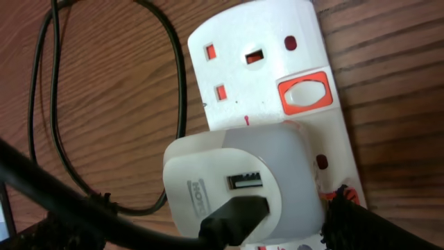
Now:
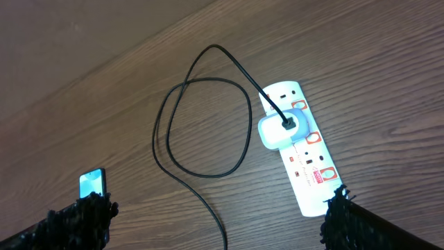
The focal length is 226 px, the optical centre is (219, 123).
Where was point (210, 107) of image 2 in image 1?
[110, 66]
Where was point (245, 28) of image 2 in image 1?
out of view
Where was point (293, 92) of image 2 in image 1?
[291, 43]
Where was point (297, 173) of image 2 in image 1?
out of view
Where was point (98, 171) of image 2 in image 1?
out of view
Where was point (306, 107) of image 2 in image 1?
[328, 97]
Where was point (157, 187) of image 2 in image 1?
hidden
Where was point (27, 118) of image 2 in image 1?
out of view
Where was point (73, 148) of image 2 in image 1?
out of view
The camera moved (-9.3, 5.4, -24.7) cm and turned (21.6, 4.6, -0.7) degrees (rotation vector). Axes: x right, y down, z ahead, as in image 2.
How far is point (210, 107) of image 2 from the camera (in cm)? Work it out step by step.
Same point in image 1: (110, 66)
Lens distortion: small
Without the rotation = (110, 66) rotated by (-21.6, -4.6, 0.7) degrees = (90, 151)
Parallax in x = 90 - 210 = -120 px
Pixels from centre = 90 - 219 = -129 px
Depth = (focal length * move right - pixels from centre * move ahead) / parallax = (226 * (-9.3) - (-129) * (-24.7)) / (-120) = (-2101.8 - 3186.3) / (-120) = -5288.1 / (-120) = 44.1 cm
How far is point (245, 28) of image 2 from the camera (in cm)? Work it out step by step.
Same point in image 1: out of view, so can't triangulate
Depth: about 44.9 cm
